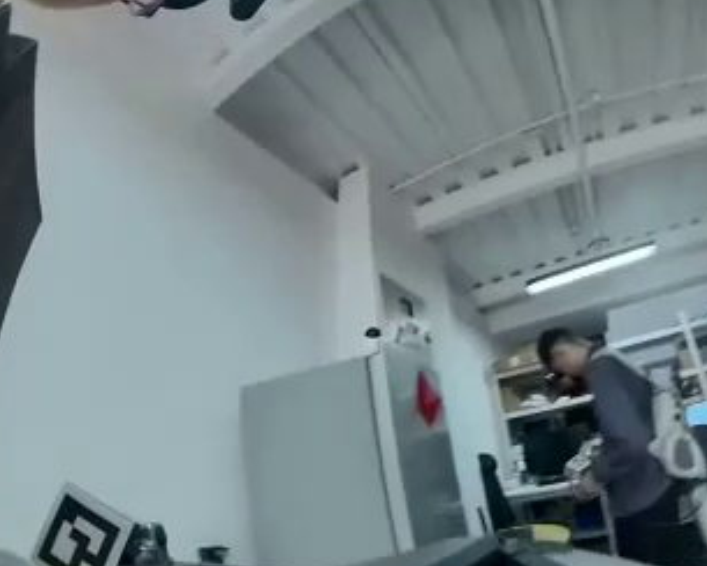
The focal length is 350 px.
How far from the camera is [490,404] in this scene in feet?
10.243

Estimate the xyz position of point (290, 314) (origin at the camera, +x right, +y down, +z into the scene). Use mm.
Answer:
(-291, 140, 1717)

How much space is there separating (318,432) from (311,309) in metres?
0.908

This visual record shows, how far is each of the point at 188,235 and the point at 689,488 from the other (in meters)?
2.076

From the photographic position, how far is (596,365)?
101.4 cm

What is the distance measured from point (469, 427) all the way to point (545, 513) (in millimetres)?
1329

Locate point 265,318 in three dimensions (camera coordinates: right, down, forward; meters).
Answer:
(-0.378, 0.145, 1.588)

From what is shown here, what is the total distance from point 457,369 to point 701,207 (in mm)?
2852

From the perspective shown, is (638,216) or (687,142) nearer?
(687,142)

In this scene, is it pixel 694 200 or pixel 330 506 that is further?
pixel 694 200

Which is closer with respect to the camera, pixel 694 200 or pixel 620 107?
pixel 620 107

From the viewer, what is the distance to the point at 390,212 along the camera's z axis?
237.2cm

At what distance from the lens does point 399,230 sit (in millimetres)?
2377

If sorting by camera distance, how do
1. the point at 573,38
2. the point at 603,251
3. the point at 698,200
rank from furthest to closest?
the point at 603,251 > the point at 698,200 > the point at 573,38

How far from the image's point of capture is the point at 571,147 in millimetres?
2025

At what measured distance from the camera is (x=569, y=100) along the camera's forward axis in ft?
4.866

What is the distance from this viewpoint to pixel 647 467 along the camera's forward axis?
76.1 cm

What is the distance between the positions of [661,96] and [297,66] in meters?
2.047

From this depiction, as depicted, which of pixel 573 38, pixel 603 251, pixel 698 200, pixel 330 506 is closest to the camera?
pixel 330 506

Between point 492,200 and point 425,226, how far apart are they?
1.710 ft

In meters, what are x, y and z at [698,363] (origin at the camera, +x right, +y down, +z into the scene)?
(2.850, 0.561, 1.933)

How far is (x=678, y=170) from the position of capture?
197.8cm

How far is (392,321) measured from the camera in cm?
190.9
